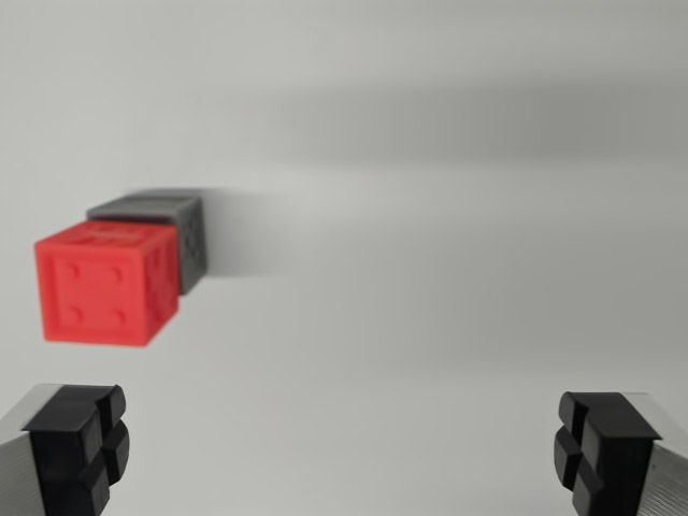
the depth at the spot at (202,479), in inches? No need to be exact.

17

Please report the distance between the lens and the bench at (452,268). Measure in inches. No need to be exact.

15

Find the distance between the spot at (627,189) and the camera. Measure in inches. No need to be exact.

14

